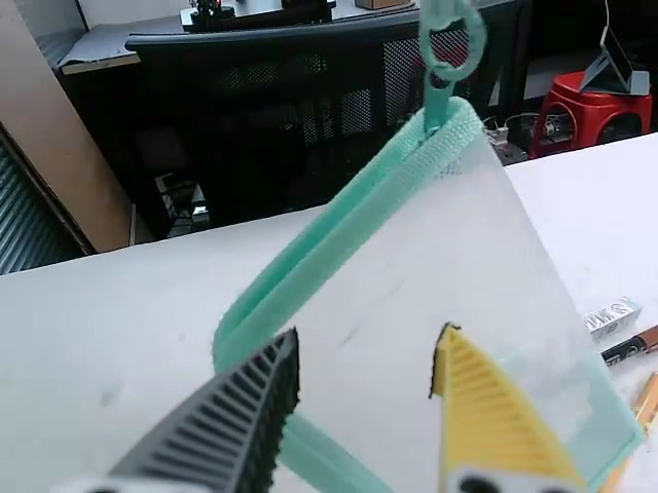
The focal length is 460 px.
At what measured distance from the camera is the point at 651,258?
16.37 inches

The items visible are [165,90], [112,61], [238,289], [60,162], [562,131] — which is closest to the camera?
[238,289]

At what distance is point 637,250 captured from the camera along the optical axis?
42.6cm

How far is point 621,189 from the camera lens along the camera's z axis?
50.0cm

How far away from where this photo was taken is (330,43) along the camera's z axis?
0.490 metres

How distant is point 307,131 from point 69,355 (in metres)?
0.374

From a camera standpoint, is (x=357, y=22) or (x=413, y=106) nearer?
(x=357, y=22)

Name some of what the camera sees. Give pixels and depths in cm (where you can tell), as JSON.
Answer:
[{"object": "pencil", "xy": [629, 345], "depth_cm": 33.4}, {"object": "black mesh chair", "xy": [307, 93]}]

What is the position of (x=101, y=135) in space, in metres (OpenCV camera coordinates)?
(-0.633, -0.310, 1.290)

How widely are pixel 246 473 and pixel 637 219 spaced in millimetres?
498

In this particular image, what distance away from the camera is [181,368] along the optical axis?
36.9cm

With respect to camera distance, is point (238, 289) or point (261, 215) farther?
point (261, 215)

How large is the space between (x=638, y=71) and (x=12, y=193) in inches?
71.97

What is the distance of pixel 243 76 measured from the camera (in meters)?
0.511

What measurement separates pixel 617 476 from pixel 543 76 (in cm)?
204.0

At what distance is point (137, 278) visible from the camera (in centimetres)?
46.1

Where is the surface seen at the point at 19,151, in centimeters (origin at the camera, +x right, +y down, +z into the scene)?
(-57.1, -17.5, 85.3)

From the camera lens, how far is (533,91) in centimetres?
200.3
